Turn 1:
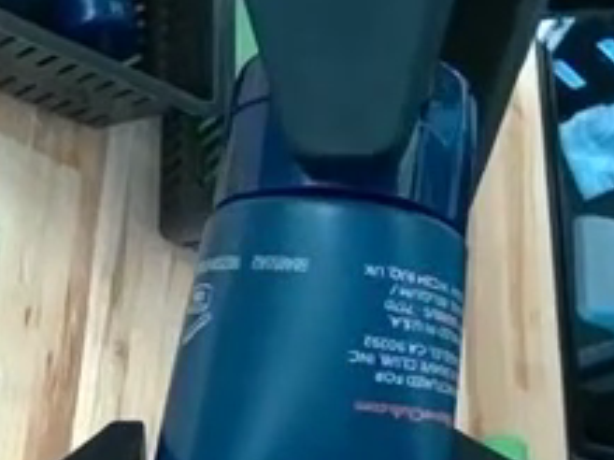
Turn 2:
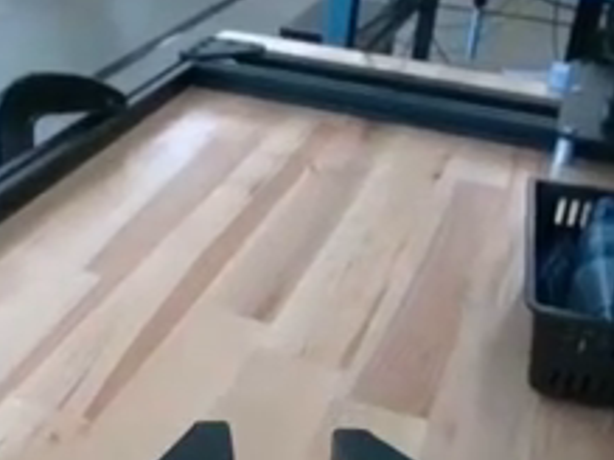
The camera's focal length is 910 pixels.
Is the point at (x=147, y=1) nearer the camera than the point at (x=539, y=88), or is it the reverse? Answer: the point at (x=539, y=88)
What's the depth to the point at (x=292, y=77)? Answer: about 79.4 centimetres
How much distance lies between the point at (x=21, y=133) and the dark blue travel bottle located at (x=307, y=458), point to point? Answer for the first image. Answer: about 23.8 centimetres
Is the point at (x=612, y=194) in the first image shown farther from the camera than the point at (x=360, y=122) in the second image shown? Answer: yes
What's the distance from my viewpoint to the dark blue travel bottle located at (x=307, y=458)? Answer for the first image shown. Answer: about 8.7 centimetres
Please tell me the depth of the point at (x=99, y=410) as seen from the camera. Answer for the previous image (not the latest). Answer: about 28.7 centimetres
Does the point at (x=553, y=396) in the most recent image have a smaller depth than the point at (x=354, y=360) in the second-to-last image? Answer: no
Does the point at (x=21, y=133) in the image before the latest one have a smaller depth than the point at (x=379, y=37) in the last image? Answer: yes
